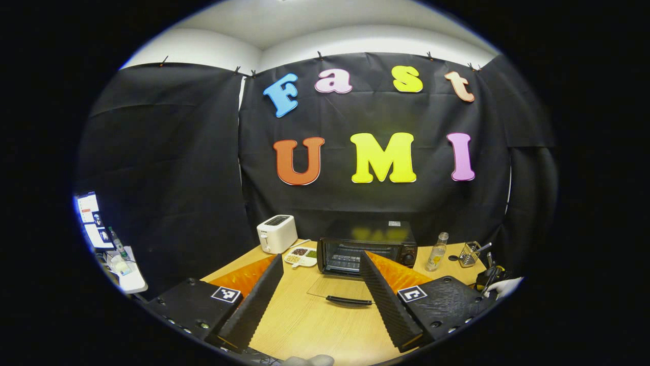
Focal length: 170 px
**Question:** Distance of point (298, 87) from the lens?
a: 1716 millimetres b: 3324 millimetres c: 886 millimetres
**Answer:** c

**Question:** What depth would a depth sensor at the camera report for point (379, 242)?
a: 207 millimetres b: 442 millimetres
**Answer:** b

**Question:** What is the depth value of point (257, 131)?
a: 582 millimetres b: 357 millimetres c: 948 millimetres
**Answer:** c

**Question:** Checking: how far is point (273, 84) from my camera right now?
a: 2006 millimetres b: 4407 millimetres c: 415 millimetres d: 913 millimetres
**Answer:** d

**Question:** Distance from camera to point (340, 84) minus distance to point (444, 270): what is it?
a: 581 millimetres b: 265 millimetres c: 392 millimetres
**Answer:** c

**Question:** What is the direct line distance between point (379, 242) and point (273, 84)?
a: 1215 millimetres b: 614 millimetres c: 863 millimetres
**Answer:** a

